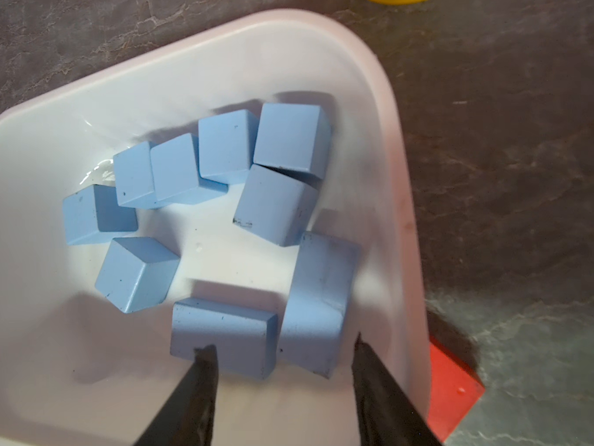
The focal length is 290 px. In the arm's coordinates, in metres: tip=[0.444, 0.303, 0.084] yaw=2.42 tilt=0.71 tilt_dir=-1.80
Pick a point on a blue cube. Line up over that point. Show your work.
Blue cube: pixel (277, 202)
Where the gripper would land: (323, 327)
Offset right in the image ≈ -0.017 m
Offset up in the image ≈ 0.054 m
Image right, in the arm's axes = (cos(yaw), sin(yaw)) = (cos(2.42), sin(2.42)) = (-0.751, 0.661)
Image up, in the arm's axes = (-sin(yaw), cos(yaw)) = (-0.661, -0.751)
Move = offset right · image right + offset up · image up = -0.017 · (-0.751, 0.661) + 0.054 · (-0.661, -0.751) = (-0.023, -0.052) m
New position = tip + move = (0.444, 0.303) + (-0.023, -0.052) = (0.421, 0.251) m
Length of the move = √((-0.023)² + (-0.052)²) = 0.057 m
Lined up before moving (within 0.02 m)? 0.057 ≥ 0.02, so no
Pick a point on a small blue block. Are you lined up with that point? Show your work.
Small blue block: pixel (137, 271)
Where the gripper would land: (323, 327)
Offset right in the image ≈ -0.100 m
Offset up in the image ≈ 0.021 m
Image right, in the arm's axes = (cos(yaw), sin(yaw)) = (cos(2.42), sin(2.42)) = (-0.751, 0.661)
Image up, in the arm's axes = (-sin(yaw), cos(yaw)) = (-0.661, -0.751)
Move = offset right · image right + offset up · image up = -0.100 · (-0.751, 0.661) + 0.021 · (-0.661, -0.751) = (0.061, -0.082) m
New position = tip + move = (0.444, 0.303) + (0.061, -0.082) = (0.505, 0.221) m
Length of the move = √(0.061² + (-0.082)²) = 0.102 m
Lined up (within 0.02 m)? 0.102 ≥ 0.02, so no
